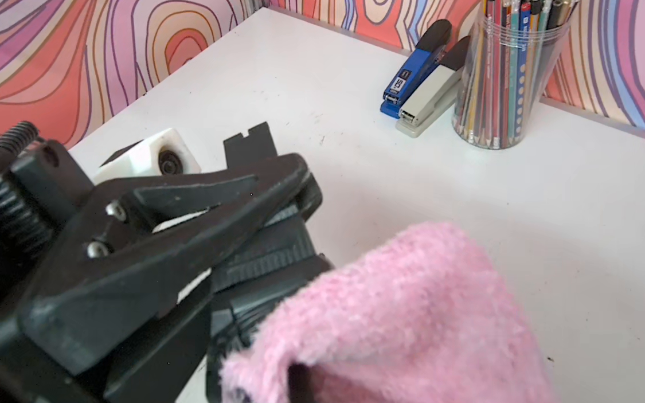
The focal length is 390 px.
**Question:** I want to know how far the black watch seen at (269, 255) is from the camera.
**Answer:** approximately 0.110 metres

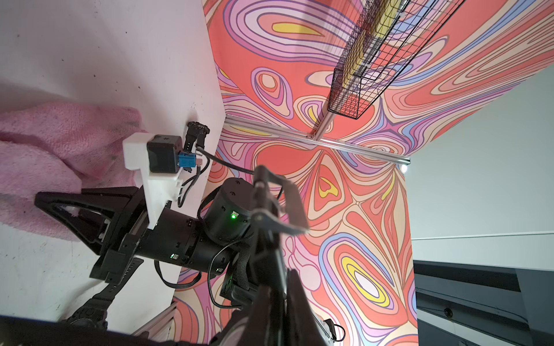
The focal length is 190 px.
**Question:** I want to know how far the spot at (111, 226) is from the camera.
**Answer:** approximately 0.205 metres

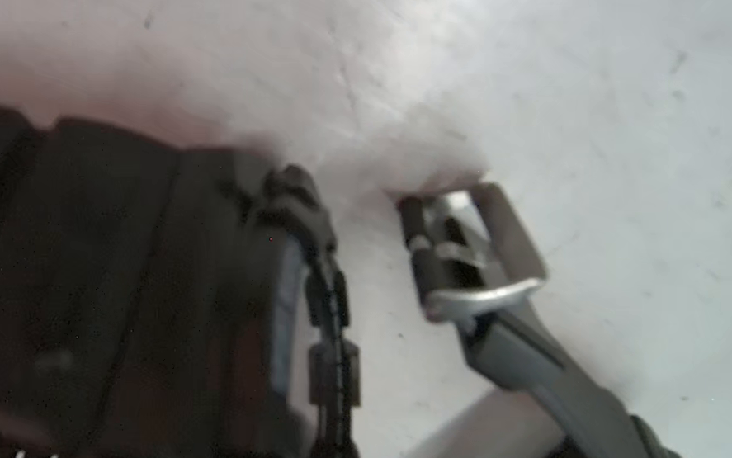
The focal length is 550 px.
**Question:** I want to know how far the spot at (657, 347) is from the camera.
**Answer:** approximately 0.129 metres

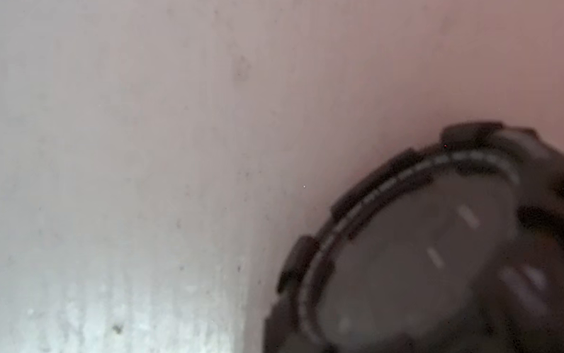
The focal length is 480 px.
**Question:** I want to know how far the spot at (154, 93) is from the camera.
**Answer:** approximately 0.098 metres

